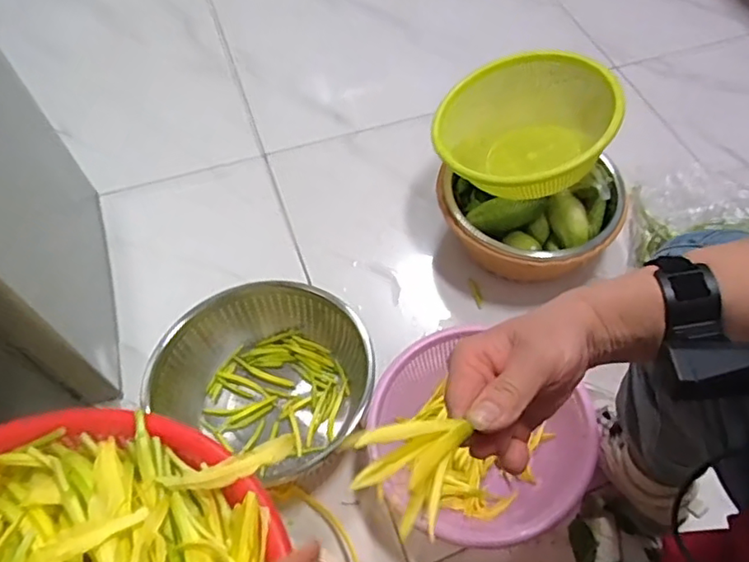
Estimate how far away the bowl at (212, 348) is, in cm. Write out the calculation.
Endpoints: (182, 316), (356, 425)
Physical size ≈ 29.9 cm
Size in pixels = √((356 − 182)² + (425 − 316)²) = 205 px
Focal length ≈ 600 px
Distance = focal length × physical size ÷ size in pixels = 600 × 29.9 ÷ 205 = 87.5 cm
